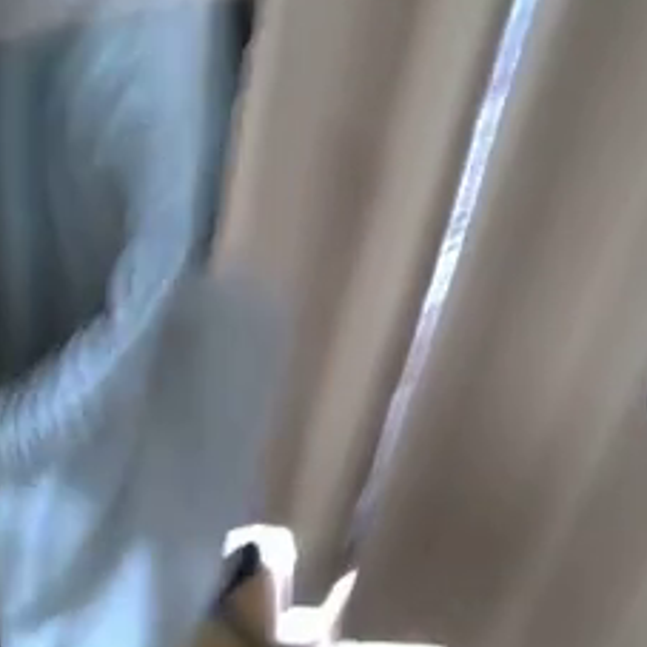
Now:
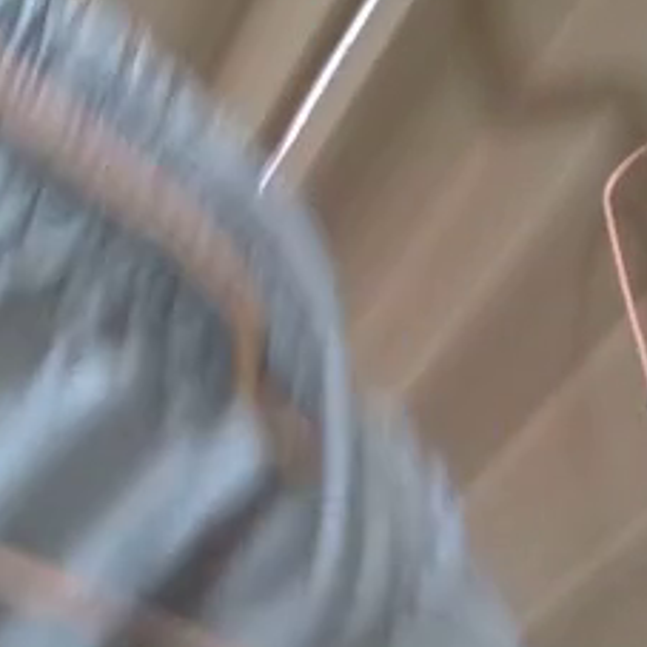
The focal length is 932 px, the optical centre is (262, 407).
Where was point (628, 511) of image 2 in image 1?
out of view
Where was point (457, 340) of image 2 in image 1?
out of view
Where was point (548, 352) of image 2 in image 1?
out of view
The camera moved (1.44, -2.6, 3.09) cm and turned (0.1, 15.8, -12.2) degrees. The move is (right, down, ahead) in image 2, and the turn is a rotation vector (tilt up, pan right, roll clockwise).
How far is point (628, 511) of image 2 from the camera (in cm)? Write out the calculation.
Same point in image 1: out of view, so can't triangulate
Depth ≈ 66.7 cm
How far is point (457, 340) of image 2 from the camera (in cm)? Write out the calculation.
Same point in image 1: out of view, so can't triangulate
Depth ≈ 68.1 cm
